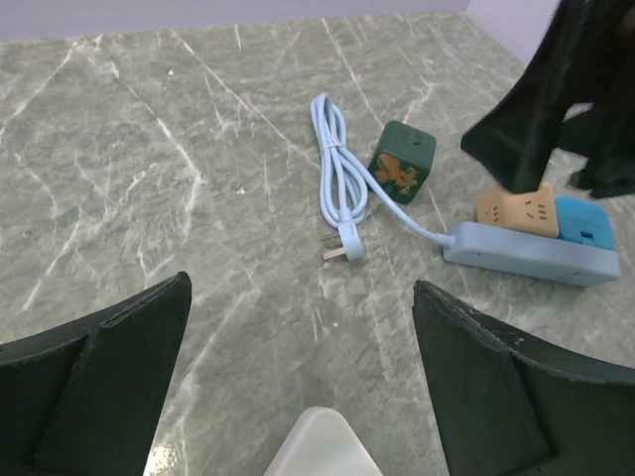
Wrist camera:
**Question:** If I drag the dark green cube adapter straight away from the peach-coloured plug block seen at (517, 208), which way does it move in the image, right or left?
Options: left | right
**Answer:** left

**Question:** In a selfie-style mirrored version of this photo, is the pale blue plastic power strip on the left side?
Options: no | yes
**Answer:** yes

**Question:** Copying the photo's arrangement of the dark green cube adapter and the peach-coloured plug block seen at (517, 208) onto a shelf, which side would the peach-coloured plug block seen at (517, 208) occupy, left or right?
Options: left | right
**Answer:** right

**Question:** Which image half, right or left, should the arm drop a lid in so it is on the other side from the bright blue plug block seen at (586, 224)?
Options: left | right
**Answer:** left

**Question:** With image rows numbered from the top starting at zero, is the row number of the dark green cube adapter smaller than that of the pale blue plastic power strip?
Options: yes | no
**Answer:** yes

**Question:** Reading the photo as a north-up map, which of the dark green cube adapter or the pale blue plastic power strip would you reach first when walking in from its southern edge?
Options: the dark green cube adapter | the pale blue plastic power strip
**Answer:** the pale blue plastic power strip

